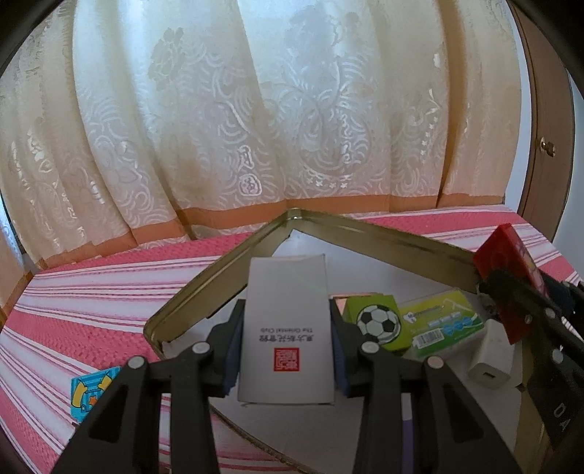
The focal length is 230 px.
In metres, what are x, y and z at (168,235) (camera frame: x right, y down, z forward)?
(-0.173, -0.020, 0.296)

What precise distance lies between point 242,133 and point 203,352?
0.23 metres

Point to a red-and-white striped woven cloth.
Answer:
(91, 292)

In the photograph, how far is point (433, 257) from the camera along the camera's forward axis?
179 millimetres

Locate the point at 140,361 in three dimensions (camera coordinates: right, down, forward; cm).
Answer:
(-5.5, 4.2, 6.3)

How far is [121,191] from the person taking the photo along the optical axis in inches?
9.22

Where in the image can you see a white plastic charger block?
[491,359]

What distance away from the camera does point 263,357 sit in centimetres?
8.7

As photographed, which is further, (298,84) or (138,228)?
(138,228)

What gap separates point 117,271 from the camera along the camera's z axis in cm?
26.3

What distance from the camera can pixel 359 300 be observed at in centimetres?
12.6

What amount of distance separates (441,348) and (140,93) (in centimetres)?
42.3

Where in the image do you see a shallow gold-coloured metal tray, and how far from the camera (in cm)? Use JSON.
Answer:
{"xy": [219, 277], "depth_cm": 18.4}

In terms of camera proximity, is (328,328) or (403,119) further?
(403,119)

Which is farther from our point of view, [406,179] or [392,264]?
[406,179]

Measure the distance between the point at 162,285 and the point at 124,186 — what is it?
0.472 feet

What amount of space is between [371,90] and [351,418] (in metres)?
0.32

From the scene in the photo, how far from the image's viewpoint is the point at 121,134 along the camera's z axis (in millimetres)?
188

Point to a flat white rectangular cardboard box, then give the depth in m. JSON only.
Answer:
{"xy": [287, 330], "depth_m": 0.094}

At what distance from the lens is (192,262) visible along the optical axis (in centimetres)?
26.6

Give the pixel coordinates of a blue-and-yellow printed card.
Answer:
(89, 392)

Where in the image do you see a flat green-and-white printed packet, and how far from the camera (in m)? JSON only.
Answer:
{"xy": [440, 321], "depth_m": 0.126}

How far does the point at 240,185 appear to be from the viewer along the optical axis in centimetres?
26.9
